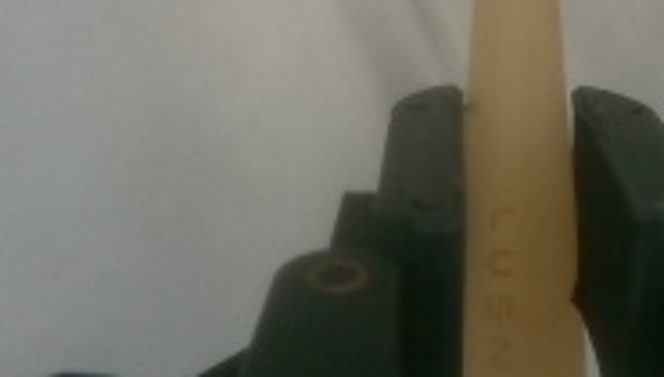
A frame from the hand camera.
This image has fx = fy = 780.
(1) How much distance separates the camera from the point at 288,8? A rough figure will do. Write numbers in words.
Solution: one hundred forty-nine millimetres
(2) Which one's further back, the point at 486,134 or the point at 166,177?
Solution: the point at 166,177
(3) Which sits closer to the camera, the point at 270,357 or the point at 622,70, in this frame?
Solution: the point at 270,357
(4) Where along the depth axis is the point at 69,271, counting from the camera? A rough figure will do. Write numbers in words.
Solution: one hundred forty-nine millimetres
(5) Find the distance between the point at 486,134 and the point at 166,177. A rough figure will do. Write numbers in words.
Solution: eighty millimetres
